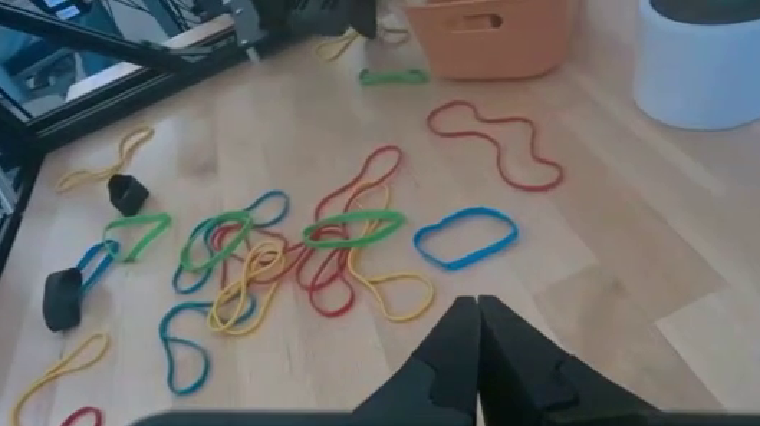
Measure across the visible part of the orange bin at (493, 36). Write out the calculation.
Actual size ≈ 12.6 cm
Opposite edges: (417, 37), (569, 37)
Size in pixels = 569 - 417 = 152 px
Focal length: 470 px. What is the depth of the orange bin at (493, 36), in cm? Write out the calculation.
Distance from the camera = focal length × actual size / size in pixels = 470 × 12.6 / 152 = 39.0 cm
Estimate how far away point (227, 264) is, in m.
0.365
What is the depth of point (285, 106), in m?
0.491
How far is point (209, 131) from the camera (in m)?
0.504
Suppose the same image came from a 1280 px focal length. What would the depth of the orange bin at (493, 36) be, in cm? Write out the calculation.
Distance from the camera = focal length × actual size / size in pixels = 1280 × 12.6 / 152 = 106.1 cm
